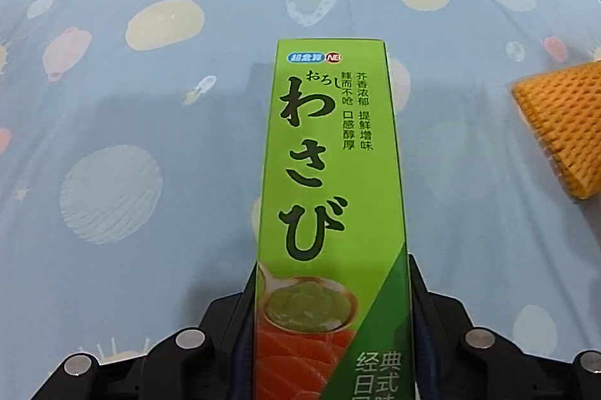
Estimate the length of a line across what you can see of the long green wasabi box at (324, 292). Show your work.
Physical size ≈ 3.8 cm
Edge pixels: (256, 292), (410, 292)
Size in pixels = 410 - 256 = 154 px
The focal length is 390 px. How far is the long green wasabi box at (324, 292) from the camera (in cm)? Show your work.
Depth = focal length * physical size / size in pixels = 390 * 3.8 / 154 = 9.6 cm
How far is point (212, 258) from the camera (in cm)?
13.7
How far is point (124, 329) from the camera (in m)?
0.119
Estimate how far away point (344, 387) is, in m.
0.081
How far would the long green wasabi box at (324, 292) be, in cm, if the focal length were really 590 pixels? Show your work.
Depth = focal length * physical size / size in pixels = 590 * 3.8 / 154 = 14.6 cm
